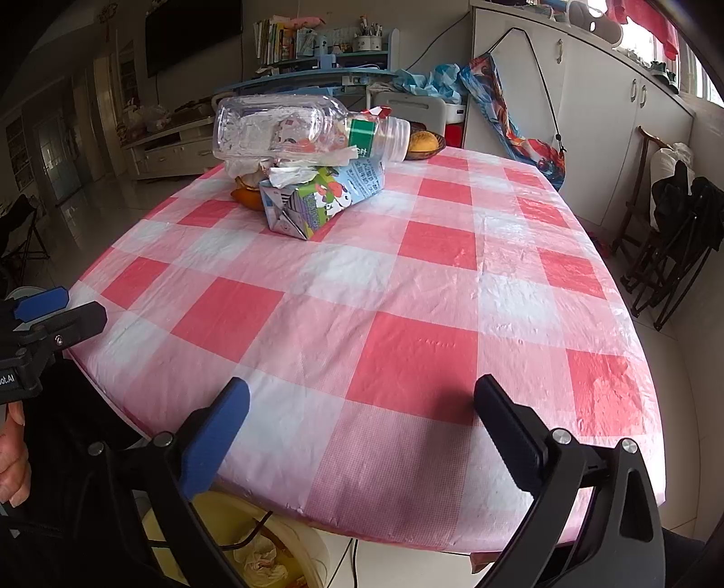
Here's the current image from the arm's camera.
Input: The squashed milk carton at pixel (x=321, y=199) and the point at (x=439, y=527): which is further from the camera?
Output: The squashed milk carton at pixel (x=321, y=199)
Input: How much distance separates the camera from the point at (x=247, y=230)?
Output: 22.0 cm
Input: Between the point at (x=531, y=290) and the point at (x=252, y=184), which is at greater depth?
Output: The point at (x=252, y=184)
Input: Give me the depth of the point at (x=497, y=401).
Output: 9.0 cm
Input: How far into the scene is the point at (x=448, y=211), counting from the camera?
Output: 24.4 cm
Input: How far off is the point at (x=547, y=319) from whoever took this picture?
Output: 14.7 cm
